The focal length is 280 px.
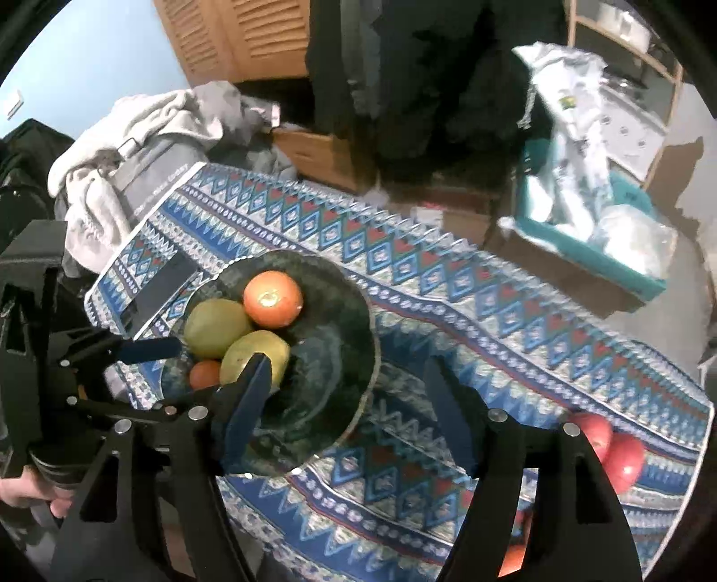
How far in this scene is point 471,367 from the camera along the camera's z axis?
0.786 feet

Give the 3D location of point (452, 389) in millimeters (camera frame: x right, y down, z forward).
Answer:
(37, 35, 88)

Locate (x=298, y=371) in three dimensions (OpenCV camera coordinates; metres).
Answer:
(-0.051, 0.087, 0.281)

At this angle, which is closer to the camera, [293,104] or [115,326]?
[115,326]

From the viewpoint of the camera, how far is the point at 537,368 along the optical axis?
0.766ft

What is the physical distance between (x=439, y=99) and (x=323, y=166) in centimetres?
50.2

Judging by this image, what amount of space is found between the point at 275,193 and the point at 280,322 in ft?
0.725

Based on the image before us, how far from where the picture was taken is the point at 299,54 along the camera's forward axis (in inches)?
19.58

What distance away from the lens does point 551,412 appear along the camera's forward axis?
0.693 feet

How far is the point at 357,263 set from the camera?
0.332 meters

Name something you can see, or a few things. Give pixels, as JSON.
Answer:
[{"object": "teal box", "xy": [596, 223]}]

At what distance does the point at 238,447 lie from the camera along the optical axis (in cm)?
7.0

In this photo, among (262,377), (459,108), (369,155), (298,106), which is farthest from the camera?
(298,106)

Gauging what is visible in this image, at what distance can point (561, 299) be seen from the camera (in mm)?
245

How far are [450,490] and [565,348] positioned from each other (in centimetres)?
19.3

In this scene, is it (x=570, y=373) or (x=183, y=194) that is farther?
(x=183, y=194)

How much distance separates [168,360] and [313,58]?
0.610 meters

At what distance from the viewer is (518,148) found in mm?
408
